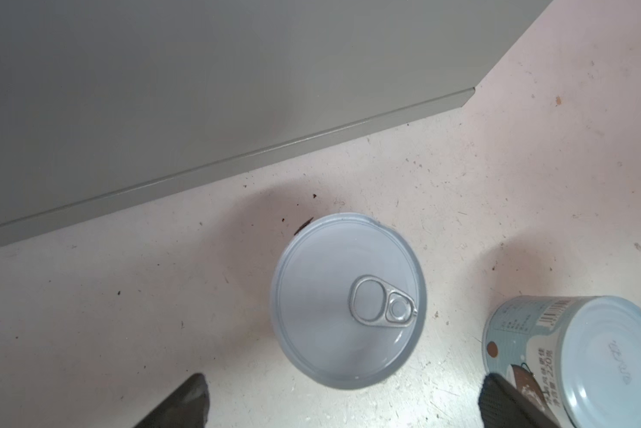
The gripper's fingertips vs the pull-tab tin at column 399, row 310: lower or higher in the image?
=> lower
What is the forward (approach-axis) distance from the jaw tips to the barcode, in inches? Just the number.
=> 2.5
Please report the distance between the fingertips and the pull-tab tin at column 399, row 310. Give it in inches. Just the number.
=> 2.1
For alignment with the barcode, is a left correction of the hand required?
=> no
